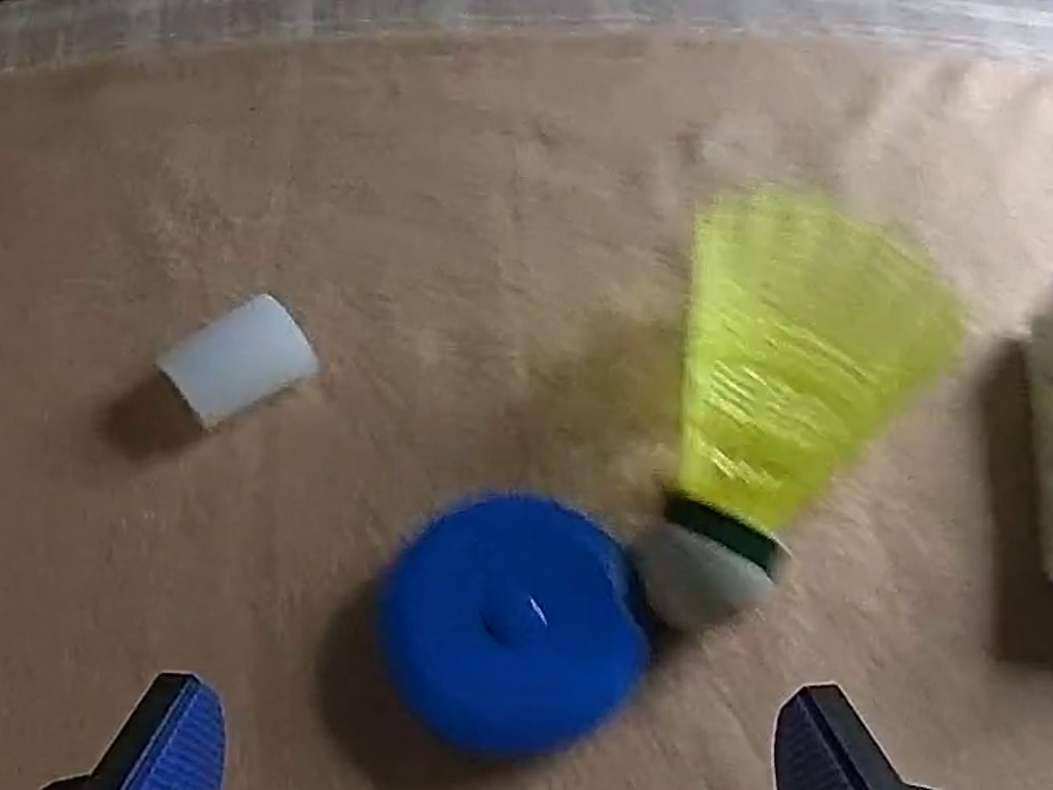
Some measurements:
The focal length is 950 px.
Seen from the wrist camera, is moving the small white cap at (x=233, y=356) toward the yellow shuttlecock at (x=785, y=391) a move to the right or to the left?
Right.

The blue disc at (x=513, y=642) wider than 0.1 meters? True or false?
False.

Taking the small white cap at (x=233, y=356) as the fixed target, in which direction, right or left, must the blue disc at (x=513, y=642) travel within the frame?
Left.

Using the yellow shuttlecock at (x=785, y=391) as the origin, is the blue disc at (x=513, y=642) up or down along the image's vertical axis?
Down.

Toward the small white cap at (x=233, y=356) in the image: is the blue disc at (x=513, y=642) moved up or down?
Up.

